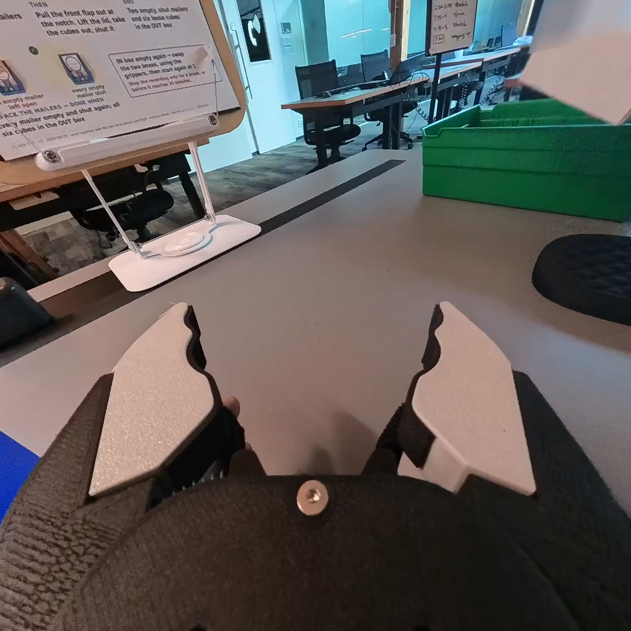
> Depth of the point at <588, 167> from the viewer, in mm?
~312 mm
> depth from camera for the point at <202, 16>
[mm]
~343 mm
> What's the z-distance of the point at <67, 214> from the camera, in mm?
~3438 mm
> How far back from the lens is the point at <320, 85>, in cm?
~276.7 cm
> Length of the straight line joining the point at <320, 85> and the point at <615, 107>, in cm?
~338.1 cm
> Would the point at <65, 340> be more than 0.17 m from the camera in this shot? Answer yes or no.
yes
